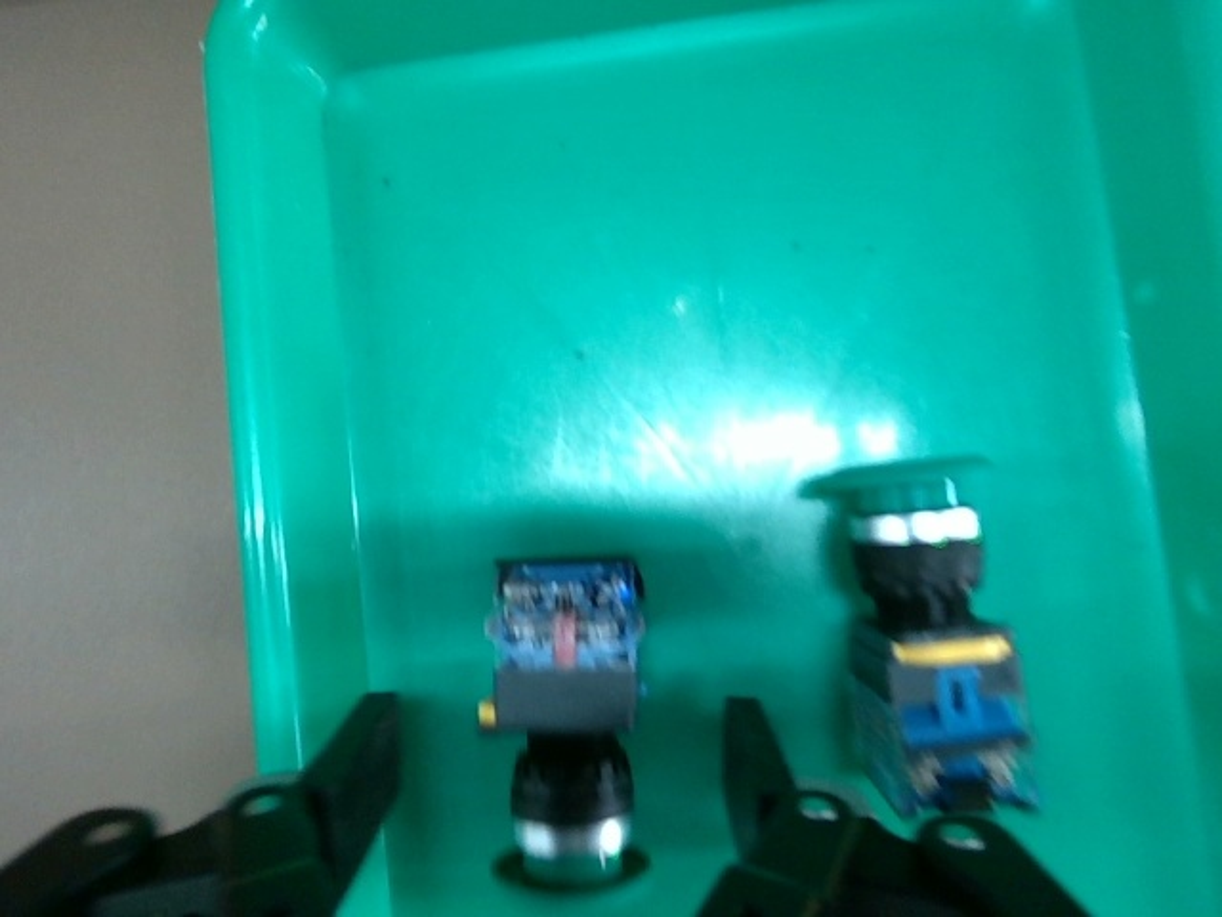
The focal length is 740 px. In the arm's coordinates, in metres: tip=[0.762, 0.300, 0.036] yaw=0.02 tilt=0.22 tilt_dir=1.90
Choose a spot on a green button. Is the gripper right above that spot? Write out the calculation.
Green button: at (566, 698)
Where the gripper would land: (571, 721)
Error right in the picture ≈ -0.002 m
Error up in the picture ≈ 0.005 m
Picture right, in the arm's axes = (cos(yaw), sin(yaw)) = (cos(0.02), sin(0.02)) = (1.000, 0.020)
Picture up, in the arm's axes = (-sin(yaw), cos(yaw)) = (-0.020, 1.000)
Move = error right × picture right + error up × picture up = -0.002 × (1.000, 0.020) + 0.005 × (-0.020, 1.000) = (-0.002, 0.005) m
Goal = tip + move = (0.762, 0.300) + (-0.002, 0.005) = (0.760, 0.305) m
Length of the move = √((-0.002)² + 0.005²) = 0.005 m
Lined up (within 0.02 m)? 0.005 < 0.02, so yes
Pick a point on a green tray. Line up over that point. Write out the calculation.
Green tray: at (724, 232)
Where the gripper would land: (571, 721)
Error right in the picture ≈ 0.041 m
Error up in the picture ≈ 0.126 m
Picture right, in the arm's axes = (cos(yaw), sin(yaw)) = (cos(0.02), sin(0.02)) = (1.000, 0.020)
Picture up, in the arm's axes = (-sin(yaw), cos(yaw)) = (-0.020, 1.000)
Move = error right × picture right + error up × picture up = 0.041 × (1.000, 0.020) + 0.126 × (-0.020, 1.000) = (0.038, 0.127) m
Goal = tip + move = (0.762, 0.300) + (0.038, 0.127) = (0.800, 0.427) m
Length of the move = √(0.038² + 0.127²) = 0.133 m
Lined up to begin with (within 0.02 m)? 0.133 ≥ 0.02, so no
